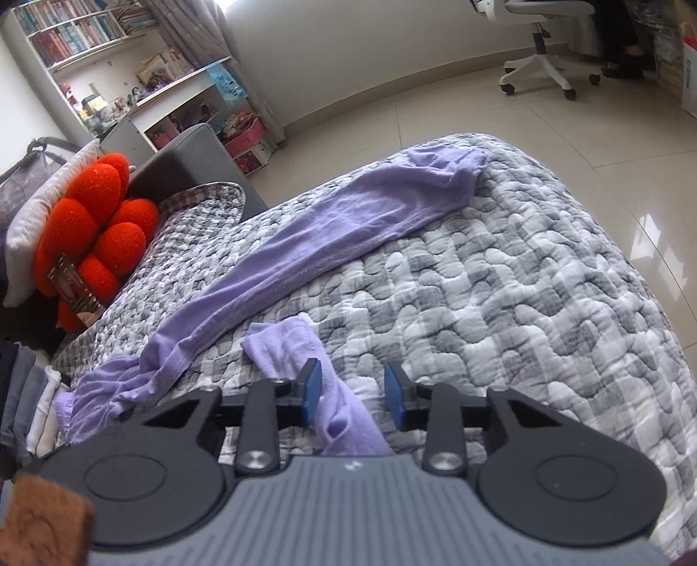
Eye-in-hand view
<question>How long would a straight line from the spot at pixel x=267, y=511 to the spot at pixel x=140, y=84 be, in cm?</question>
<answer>204.1 cm</answer>
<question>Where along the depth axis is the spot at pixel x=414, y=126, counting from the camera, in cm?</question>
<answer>123.3 cm from the camera.</answer>
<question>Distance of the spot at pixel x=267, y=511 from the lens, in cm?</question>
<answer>The depth is 4.3 cm.</answer>
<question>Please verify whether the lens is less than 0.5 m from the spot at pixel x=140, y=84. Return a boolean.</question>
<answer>false</answer>
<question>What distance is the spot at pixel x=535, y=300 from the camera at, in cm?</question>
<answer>I'd say 14.8 cm.</answer>
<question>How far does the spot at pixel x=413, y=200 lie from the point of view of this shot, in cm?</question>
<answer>Somewhere near 23.3 cm.</answer>
